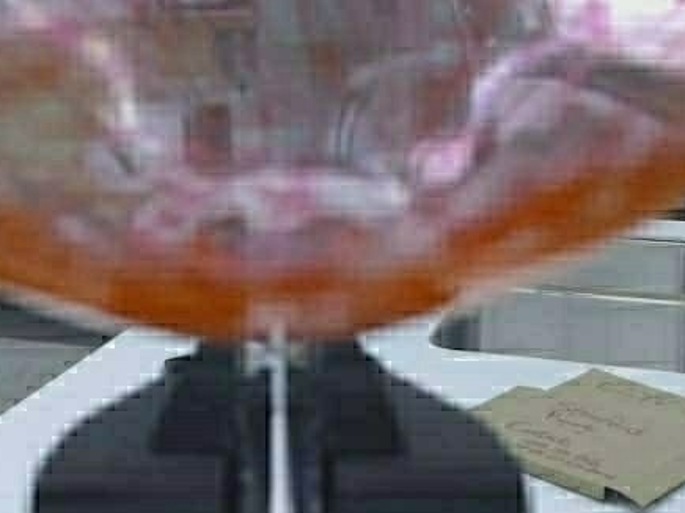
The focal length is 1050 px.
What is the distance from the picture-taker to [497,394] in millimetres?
1288

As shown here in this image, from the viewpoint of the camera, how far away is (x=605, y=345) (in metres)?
1.50

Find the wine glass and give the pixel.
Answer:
[274,126]

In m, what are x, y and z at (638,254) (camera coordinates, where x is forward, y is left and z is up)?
(1.910, -0.533, 0.002)

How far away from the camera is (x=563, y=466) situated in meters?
1.07

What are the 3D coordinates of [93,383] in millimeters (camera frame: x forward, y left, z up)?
(1299, 315, -161)

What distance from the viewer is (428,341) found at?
4.835 ft

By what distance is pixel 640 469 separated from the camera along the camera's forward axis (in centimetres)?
106.6

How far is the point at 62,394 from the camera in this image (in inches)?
49.94

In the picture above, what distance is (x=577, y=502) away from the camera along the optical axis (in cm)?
102.4

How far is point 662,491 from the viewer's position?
40.08 inches

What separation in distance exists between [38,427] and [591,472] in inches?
24.24
